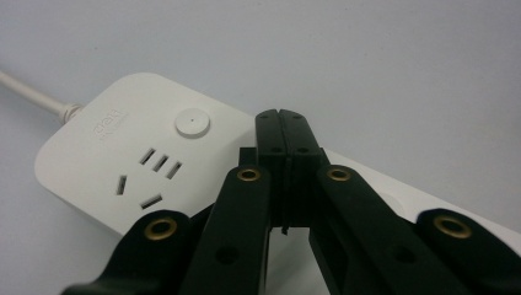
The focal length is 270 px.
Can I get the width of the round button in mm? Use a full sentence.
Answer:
Measured across, the round button comes to 14 millimeters.
